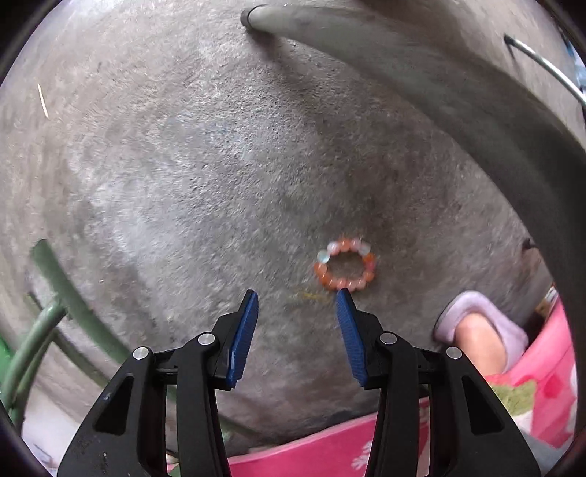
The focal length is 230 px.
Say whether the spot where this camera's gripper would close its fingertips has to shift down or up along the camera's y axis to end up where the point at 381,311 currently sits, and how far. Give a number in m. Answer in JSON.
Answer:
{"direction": "down", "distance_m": 0.043}

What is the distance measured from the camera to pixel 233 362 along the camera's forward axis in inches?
2.72

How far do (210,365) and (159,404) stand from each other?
2.6 cm

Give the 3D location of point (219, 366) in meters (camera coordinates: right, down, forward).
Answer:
(-0.027, 0.043, 0.066)

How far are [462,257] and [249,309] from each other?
271mm

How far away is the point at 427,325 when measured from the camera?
26.4 cm

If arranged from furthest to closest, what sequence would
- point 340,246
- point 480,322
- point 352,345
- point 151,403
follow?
point 480,322, point 340,246, point 352,345, point 151,403

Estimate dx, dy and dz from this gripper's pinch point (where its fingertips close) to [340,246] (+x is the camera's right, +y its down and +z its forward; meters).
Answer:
(0.035, -0.032, 0.069)

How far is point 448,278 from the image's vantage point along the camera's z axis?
0.241 meters

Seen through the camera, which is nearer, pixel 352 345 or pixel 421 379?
pixel 421 379

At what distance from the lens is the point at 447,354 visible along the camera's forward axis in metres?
0.060

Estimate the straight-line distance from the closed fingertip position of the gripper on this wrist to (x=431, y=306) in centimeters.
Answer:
21.9

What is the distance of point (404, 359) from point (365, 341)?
1.8cm

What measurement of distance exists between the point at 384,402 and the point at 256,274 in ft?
0.537

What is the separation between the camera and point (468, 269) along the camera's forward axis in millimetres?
245

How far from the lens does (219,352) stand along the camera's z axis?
72 millimetres

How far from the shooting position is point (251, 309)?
0.343 feet

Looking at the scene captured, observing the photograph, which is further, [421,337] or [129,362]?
[421,337]

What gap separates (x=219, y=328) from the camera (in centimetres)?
8.6

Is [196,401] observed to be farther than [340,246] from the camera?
No

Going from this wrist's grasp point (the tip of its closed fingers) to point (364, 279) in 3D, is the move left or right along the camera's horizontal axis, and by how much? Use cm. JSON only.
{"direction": "right", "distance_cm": 6.2}

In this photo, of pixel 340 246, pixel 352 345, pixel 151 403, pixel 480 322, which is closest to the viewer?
pixel 151 403

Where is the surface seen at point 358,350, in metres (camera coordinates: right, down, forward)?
(0.022, 0.040, 0.074)

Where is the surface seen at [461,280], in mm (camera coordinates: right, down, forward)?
(223, 53, 248)

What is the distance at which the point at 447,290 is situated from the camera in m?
0.248

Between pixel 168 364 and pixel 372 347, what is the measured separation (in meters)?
0.076

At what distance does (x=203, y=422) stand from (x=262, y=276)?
16.3cm
